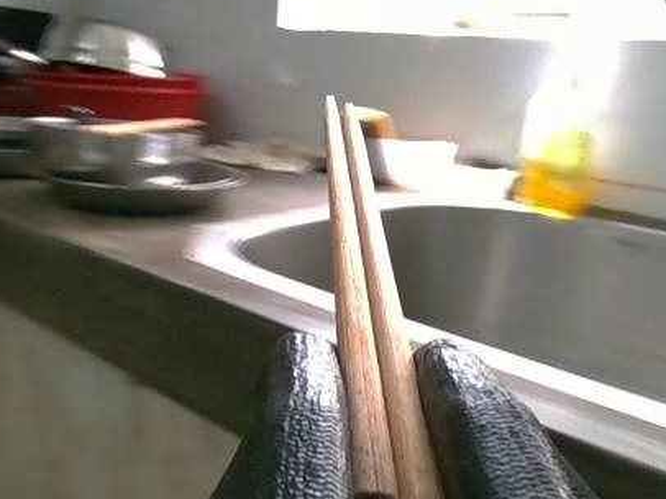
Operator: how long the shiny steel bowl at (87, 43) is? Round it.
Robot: roughly 7 in
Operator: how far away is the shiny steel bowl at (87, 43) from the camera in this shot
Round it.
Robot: roughly 37 in
